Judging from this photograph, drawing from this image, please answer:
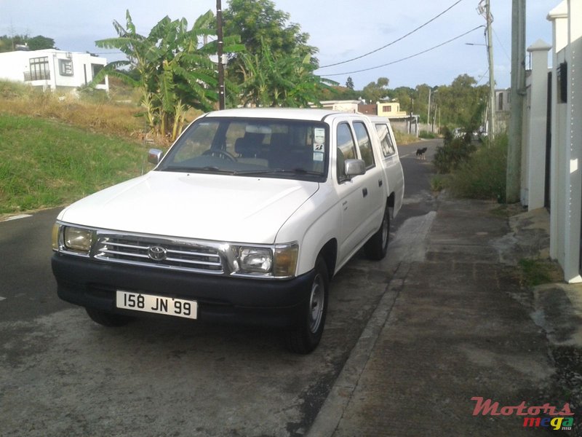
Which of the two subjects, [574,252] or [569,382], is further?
[574,252]

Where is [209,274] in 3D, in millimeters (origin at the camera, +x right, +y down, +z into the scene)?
(-538, 366, 4051)

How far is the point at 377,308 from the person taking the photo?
19.0 ft

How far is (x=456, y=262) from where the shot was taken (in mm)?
7527

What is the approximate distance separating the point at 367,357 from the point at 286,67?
20.8 metres

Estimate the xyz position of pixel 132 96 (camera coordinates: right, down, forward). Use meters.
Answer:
(-9.70, -7.47, 37.75)

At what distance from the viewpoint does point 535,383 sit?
4.10 m

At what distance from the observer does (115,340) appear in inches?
193

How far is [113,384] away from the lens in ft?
13.4

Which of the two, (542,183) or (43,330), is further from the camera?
(542,183)

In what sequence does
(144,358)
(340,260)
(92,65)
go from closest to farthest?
(144,358) → (340,260) → (92,65)

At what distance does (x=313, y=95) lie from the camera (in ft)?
86.6

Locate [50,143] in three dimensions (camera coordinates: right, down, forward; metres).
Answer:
(-6.33, -1.98, 16.20)

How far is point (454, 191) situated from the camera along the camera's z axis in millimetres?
13602

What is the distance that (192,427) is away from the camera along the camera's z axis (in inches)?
141

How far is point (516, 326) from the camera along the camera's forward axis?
5.20 m

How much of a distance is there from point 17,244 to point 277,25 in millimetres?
34295

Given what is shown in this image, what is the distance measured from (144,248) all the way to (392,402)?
1.91 m

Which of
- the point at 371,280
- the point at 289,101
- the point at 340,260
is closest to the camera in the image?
the point at 340,260

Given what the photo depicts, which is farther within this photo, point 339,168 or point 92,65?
point 92,65

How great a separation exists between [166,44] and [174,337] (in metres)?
18.1

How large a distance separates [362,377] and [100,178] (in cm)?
1192

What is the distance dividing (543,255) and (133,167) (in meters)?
12.1
